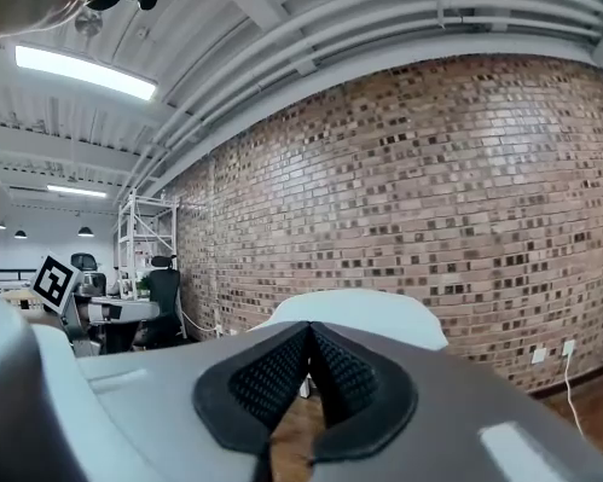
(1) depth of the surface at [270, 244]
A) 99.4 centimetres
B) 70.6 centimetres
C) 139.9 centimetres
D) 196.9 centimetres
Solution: C
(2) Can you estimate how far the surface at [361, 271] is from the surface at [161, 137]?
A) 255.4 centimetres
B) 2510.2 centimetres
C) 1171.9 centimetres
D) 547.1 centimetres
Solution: A
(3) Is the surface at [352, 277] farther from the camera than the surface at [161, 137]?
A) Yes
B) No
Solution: B
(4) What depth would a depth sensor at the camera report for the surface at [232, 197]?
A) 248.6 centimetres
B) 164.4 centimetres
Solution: B
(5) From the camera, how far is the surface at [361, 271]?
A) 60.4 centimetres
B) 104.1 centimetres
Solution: B
